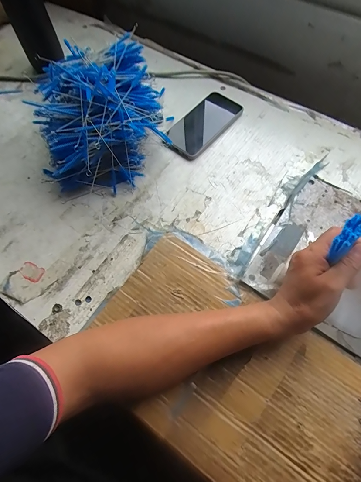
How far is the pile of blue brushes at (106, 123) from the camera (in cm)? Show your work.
Edges: (115, 42), (115, 193)
Actual size ≈ 25.1 cm
Apparent size = 193 − 42 = 151 px
Focal length ≈ 270 px
Distance from the camera = focal length × actual size ÷ apparent size = 270 × 25.1 ÷ 151 = 44.9 cm
